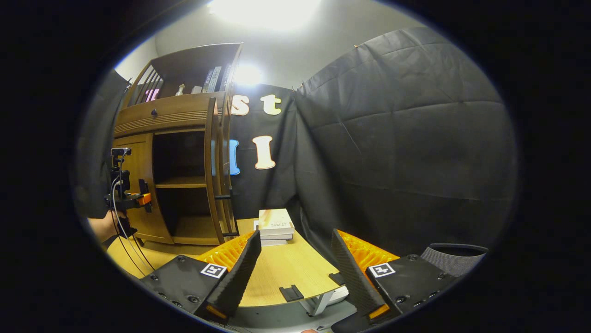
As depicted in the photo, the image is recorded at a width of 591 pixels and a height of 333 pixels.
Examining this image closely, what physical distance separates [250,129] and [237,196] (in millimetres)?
663

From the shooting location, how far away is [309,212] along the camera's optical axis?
1102mm

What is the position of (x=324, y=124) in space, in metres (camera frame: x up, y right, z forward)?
(0.333, 0.183, 0.907)

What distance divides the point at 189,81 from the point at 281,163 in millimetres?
1063

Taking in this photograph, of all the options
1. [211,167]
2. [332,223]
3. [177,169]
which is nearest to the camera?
[211,167]

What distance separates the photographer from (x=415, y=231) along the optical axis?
371 millimetres

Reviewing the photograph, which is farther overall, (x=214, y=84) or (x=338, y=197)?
(x=338, y=197)

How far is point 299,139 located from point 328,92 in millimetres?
522

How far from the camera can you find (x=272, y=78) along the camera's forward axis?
4.307 ft

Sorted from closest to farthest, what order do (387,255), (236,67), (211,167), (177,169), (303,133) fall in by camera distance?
(387,255) < (211,167) < (236,67) < (177,169) < (303,133)

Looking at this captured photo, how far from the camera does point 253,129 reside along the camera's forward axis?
4.022ft

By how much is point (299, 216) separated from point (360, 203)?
0.696 metres

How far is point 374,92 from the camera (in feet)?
1.686

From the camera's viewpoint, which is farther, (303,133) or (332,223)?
(303,133)

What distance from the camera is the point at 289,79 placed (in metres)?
1.369

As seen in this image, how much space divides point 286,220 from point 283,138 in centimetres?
86.5

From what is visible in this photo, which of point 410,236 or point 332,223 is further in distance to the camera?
point 332,223

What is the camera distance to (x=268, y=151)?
1268 mm

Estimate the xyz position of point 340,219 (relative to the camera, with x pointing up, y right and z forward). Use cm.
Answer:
(-35.0, 27.3, 84.5)

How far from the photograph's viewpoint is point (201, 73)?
58.4cm

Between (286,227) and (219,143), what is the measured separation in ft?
1.647

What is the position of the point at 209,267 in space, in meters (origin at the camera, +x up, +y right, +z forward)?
(-0.067, -0.053, 0.060)

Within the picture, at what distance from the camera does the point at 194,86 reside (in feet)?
1.880
